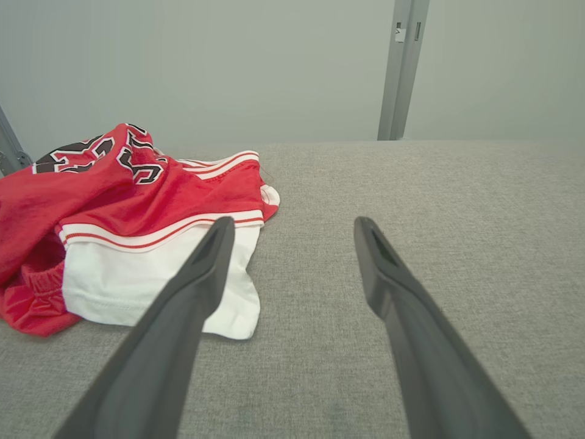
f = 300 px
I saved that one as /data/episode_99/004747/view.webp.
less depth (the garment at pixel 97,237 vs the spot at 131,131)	garment at pixel 97,237
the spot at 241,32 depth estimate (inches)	24.2
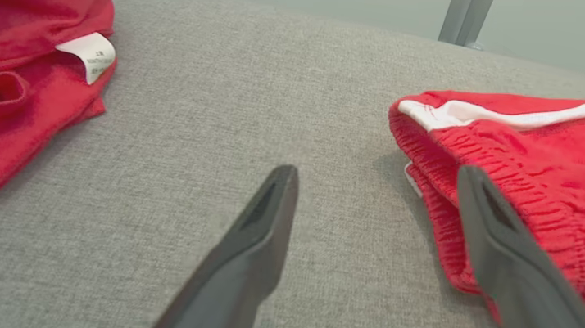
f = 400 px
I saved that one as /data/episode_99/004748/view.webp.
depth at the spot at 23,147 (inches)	7.3
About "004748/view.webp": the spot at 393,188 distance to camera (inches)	7.8
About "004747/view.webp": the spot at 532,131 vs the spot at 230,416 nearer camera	spot at 230,416
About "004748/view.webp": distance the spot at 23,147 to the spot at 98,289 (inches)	2.8
